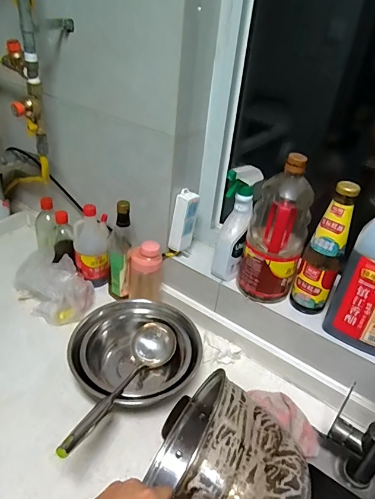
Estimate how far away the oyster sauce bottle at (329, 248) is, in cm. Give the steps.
Endpoints: (348, 181), (304, 313)
Physical size ≈ 25.4 cm
Apparent size = sqrt((348 - 304)^2 + (313 - 181)^2) = 139 px
Focal length ≈ 380 px
Depth = focal length * physical size / apparent size = 380 * 25.4 / 139 = 69.4 cm
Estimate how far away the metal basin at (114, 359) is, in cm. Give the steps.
Endpoints: (66, 353), (202, 353)
Physical size ≈ 26.2 cm
Apparent size = 202 - 66 = 136 px
Depth = focal length * physical size / apparent size = 380 * 26.2 / 136 = 73.2 cm
